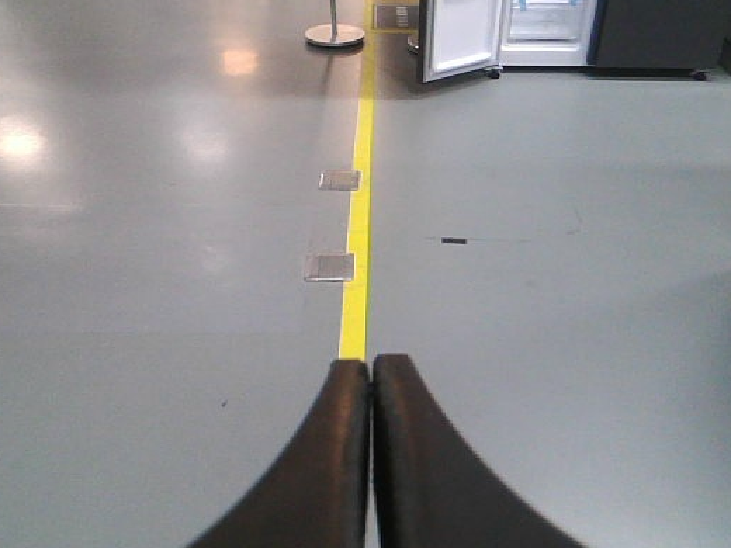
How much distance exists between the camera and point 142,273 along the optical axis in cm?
165.4

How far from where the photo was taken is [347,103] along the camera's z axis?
8.171 feet

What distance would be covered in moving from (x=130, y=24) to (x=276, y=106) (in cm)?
131.3

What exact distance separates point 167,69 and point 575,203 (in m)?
1.766

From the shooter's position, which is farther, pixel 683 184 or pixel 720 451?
pixel 683 184

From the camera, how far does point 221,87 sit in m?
2.625

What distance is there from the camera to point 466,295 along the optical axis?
157.2cm

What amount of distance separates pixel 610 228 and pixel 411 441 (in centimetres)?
182.4

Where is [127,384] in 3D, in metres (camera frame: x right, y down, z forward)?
(-0.456, 0.210, 1.357)

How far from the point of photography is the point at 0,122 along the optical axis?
2.373 meters

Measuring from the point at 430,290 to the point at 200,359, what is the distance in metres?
0.528

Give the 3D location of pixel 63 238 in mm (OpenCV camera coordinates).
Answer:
(-768, -92, 1783)

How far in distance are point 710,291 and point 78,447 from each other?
4.417ft

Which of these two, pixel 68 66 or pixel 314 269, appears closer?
pixel 314 269

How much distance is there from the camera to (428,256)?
1699 millimetres

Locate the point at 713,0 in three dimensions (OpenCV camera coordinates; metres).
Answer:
(1.274, -1.003, 2.502)

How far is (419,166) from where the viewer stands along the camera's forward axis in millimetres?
2078

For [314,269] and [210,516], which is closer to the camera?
[210,516]

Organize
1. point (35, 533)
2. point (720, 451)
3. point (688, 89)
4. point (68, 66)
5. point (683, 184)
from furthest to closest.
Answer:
point (68, 66), point (688, 89), point (683, 184), point (720, 451), point (35, 533)

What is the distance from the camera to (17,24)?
329.6 cm

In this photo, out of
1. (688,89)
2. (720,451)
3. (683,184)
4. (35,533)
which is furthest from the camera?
(688,89)

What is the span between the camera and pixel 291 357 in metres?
1.414

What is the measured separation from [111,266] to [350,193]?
0.663 m
